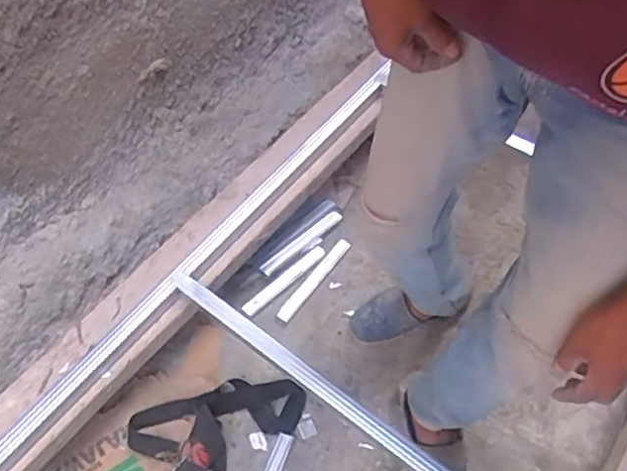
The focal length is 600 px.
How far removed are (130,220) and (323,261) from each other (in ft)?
1.391

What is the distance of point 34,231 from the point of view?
0.957 meters

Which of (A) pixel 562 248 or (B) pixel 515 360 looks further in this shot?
(B) pixel 515 360

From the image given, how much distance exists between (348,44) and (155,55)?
1.885ft

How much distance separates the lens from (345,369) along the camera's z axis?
118.4 centimetres

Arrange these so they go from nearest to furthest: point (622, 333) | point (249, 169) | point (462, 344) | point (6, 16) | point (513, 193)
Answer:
point (622, 333)
point (6, 16)
point (462, 344)
point (249, 169)
point (513, 193)

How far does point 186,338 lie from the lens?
46.43 inches

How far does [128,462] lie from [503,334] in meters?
0.690

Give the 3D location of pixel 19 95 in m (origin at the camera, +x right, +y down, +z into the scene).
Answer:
(-0.409, -0.194, 0.831)

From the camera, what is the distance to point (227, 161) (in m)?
1.208

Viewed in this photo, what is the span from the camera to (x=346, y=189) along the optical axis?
1394 millimetres

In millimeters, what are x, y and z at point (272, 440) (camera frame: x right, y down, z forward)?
(-74, 373, 1097)

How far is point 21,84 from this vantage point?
827 millimetres

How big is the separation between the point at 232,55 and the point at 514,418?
895 millimetres

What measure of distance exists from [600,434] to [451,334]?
32.5 centimetres

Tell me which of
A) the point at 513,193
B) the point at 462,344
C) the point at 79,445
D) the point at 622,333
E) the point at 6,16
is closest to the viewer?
the point at 622,333

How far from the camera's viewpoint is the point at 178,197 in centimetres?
115.0

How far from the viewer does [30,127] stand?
87.1cm

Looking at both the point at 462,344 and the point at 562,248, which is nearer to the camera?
the point at 562,248

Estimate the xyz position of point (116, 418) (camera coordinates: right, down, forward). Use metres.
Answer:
(-0.359, 0.333, 1.090)

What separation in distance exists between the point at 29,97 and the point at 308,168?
543 millimetres

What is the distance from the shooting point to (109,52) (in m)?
0.928

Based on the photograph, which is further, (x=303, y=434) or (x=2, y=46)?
(x=303, y=434)
